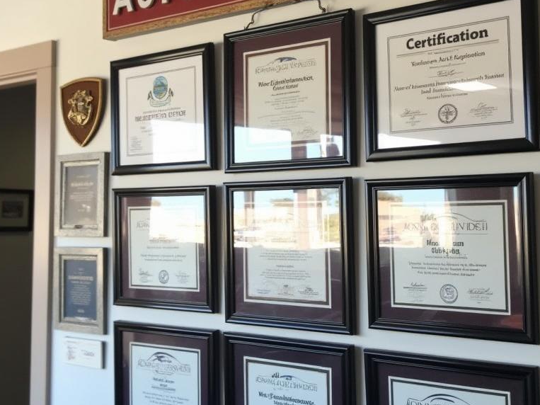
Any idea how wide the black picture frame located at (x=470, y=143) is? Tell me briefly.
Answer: Somewhere near 0.37 m.
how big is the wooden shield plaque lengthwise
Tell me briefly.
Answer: Roughly 0.19 m.
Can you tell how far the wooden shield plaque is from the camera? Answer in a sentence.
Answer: Its depth is about 3.00 m.
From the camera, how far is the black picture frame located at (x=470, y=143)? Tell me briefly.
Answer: Estimated at 2.31 m.
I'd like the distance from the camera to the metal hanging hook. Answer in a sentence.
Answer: Its depth is about 2.61 m.
